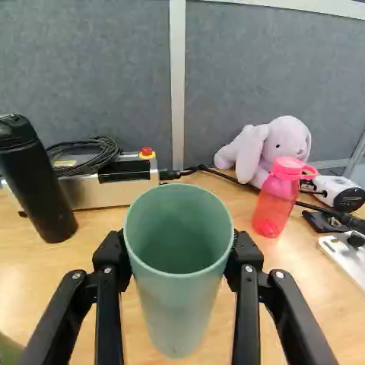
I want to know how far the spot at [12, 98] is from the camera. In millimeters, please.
roughly 489 mm

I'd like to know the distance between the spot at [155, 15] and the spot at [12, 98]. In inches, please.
roughly 17.5 in

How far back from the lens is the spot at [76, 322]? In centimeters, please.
roughly 10.4 cm

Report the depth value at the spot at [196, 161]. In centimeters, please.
roughly 72.2 cm

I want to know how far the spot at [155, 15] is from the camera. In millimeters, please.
roughly 471 mm

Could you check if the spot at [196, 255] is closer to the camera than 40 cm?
yes

